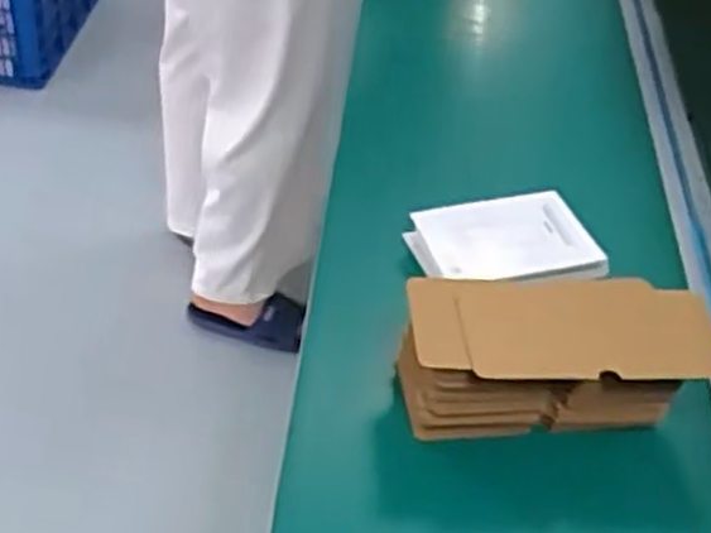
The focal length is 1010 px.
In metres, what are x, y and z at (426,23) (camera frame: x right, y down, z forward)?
(0.099, -0.342, 1.424)

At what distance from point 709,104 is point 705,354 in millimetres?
1075

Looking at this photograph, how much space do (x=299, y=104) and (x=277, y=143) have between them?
8.4cm

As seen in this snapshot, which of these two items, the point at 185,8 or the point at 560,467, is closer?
the point at 560,467

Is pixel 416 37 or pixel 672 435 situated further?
pixel 416 37

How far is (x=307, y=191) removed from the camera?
5.326 feet

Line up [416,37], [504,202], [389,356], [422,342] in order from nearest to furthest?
[422,342] < [389,356] < [504,202] < [416,37]

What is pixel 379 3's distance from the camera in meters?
1.405

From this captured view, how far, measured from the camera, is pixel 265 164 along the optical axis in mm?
1608

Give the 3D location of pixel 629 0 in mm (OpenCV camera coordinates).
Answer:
(317, -308, 1185)

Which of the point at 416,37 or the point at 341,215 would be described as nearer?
the point at 341,215

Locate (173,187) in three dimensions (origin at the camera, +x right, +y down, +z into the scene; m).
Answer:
(-0.324, -0.141, 1.786)

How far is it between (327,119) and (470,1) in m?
0.277

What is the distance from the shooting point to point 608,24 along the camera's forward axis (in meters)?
1.328

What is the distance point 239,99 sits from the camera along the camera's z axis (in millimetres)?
1580

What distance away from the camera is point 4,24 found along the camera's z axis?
2.257m

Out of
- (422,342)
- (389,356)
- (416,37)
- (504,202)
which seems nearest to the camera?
(422,342)

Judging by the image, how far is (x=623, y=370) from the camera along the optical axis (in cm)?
64.7

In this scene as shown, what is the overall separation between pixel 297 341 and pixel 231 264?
18.1 cm

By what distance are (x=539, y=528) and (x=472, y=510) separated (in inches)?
1.68

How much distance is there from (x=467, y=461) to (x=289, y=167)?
978 millimetres

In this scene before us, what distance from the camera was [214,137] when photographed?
1.635 meters

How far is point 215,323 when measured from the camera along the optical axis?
5.930 feet
